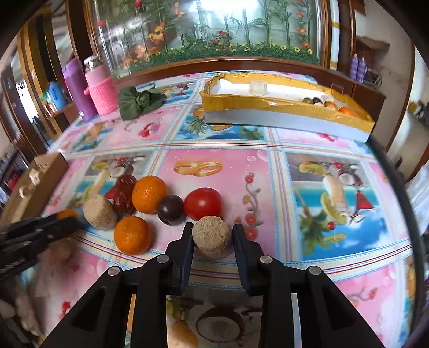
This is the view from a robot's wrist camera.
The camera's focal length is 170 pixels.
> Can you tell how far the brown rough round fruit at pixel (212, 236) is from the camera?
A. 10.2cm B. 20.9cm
A
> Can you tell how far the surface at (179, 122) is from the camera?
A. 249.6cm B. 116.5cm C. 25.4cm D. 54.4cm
C
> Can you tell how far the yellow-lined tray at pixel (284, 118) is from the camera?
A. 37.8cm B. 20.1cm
B
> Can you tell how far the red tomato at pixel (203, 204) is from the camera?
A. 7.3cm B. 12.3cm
B
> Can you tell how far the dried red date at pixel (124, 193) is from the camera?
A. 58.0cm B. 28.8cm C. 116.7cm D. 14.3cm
D
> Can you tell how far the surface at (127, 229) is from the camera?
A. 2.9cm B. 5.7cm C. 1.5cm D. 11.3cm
D
